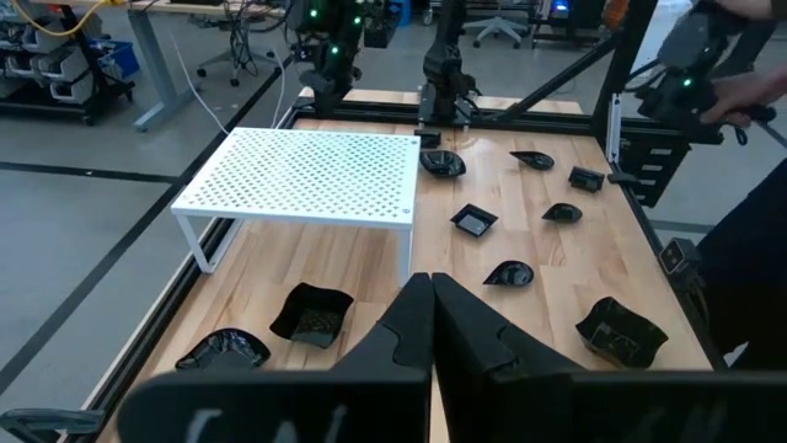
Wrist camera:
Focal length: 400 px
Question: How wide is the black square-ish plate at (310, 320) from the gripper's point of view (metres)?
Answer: Best guess: 0.085 metres.

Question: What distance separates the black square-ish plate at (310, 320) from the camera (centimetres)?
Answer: It's about 52.9 centimetres away.

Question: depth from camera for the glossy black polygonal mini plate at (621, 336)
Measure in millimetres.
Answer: Estimated at 506 millimetres.

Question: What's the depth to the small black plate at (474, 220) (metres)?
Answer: The camera is 0.700 metres from the small black plate at (474, 220).

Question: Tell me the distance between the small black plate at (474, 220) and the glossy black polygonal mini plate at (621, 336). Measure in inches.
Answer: They're about 11.4 inches apart.

